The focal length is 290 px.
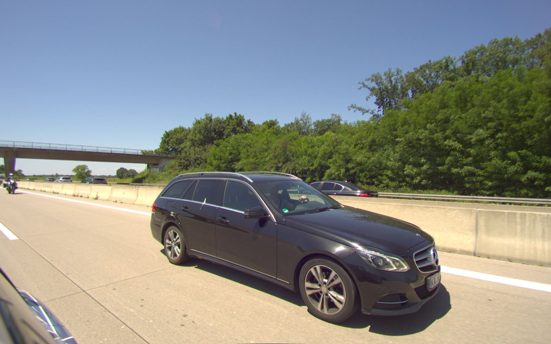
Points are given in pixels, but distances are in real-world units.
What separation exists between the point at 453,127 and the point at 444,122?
2.33m

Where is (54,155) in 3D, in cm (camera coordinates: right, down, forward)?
(-4100, -285, 5426)

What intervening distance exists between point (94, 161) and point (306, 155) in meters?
44.9

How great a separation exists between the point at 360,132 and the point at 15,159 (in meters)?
58.1

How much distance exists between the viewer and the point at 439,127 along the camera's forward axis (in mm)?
25386

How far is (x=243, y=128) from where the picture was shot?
6703 centimetres

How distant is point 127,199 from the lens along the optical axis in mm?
15003

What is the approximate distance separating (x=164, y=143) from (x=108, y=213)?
6922 centimetres

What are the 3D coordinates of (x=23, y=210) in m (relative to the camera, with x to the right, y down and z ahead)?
(-10.90, 1.69, 12.60)

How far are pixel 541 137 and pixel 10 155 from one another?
71144 mm

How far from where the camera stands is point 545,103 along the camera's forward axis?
19027mm

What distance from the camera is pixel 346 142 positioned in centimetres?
3288

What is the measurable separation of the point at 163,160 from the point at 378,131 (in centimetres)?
4935

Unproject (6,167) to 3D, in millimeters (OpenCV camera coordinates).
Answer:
(-46287, -544, 50129)

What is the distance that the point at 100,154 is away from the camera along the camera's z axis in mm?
57073

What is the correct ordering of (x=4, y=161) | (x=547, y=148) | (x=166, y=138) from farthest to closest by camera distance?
(x=166, y=138), (x=4, y=161), (x=547, y=148)

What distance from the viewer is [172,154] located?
7369 centimetres

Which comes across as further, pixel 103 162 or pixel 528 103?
pixel 103 162

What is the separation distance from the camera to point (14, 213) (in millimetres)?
11610

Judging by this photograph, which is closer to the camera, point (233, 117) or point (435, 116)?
point (435, 116)

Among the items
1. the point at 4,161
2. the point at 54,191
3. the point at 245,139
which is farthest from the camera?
the point at 4,161

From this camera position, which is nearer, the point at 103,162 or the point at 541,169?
the point at 541,169

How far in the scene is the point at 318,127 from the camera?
249ft
